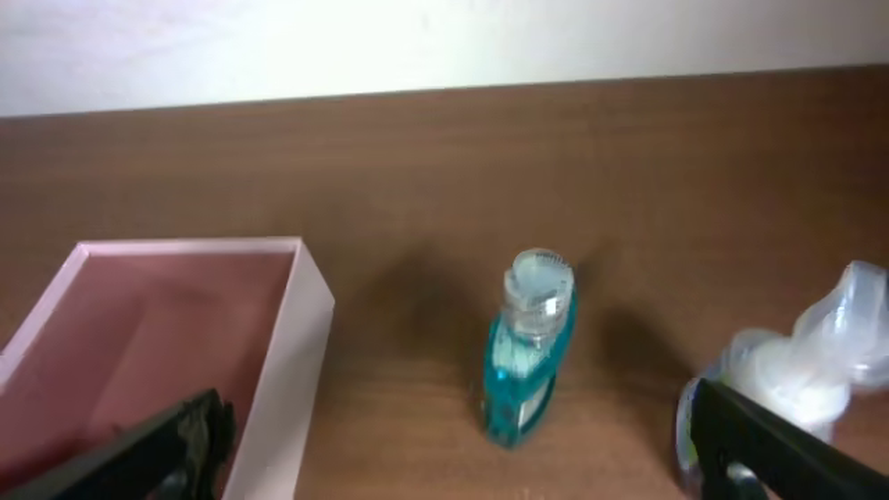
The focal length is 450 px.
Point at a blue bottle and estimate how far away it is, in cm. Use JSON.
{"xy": [528, 346], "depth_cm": 22.7}
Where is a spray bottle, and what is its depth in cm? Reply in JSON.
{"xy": [804, 368], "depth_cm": 20.1}
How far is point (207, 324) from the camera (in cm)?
41.5
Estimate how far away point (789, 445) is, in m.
0.067
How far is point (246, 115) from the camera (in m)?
0.613
